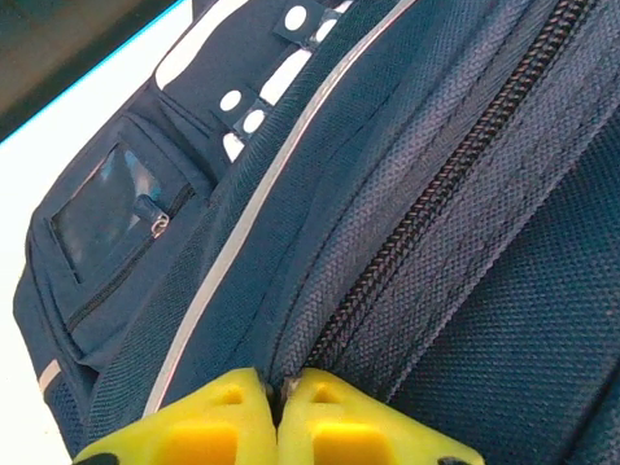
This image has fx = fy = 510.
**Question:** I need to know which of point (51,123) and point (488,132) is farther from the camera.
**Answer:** point (51,123)

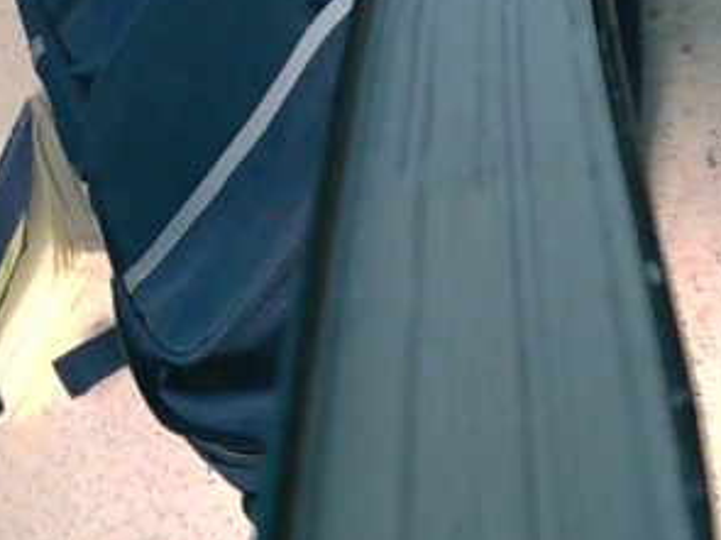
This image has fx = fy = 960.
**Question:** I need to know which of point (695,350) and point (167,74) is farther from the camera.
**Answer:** point (167,74)

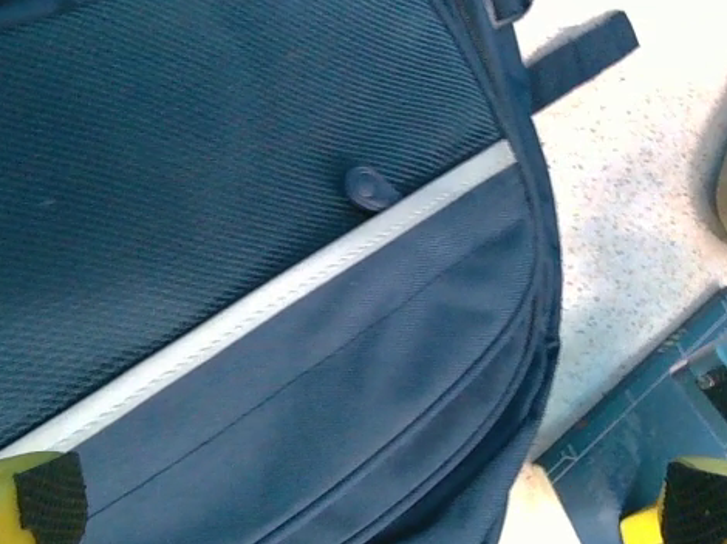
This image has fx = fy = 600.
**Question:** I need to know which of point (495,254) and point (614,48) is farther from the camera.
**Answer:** point (614,48)

